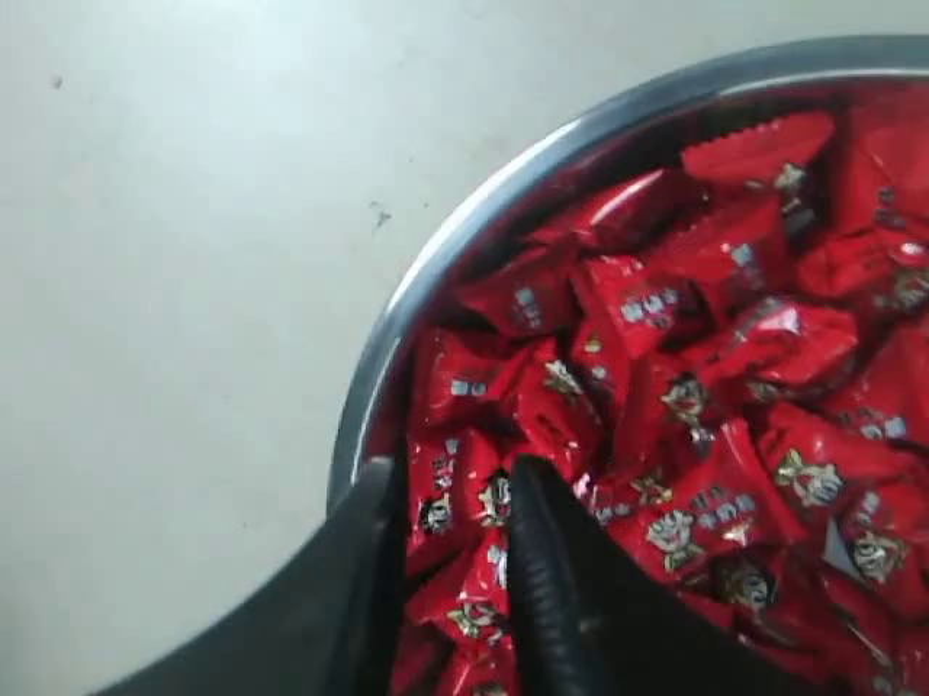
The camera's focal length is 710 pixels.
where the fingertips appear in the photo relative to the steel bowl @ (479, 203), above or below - Below.
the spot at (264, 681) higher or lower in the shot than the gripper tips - Lower.
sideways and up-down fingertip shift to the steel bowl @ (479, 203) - 6 mm right and 38 mm up.
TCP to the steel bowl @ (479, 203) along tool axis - 66 mm.
